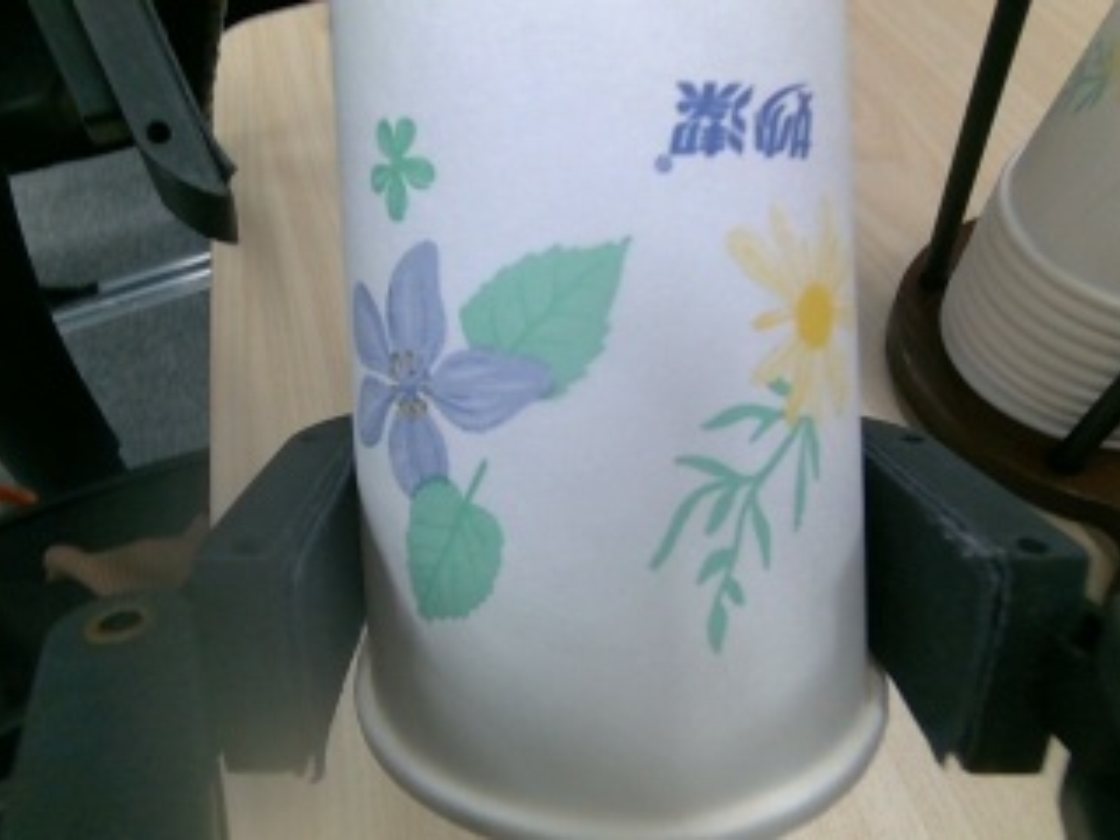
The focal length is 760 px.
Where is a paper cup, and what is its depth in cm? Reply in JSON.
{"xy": [624, 684], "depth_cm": 5.8}
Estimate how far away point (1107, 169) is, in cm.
14.6
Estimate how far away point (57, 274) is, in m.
1.381
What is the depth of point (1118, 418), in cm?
16.3
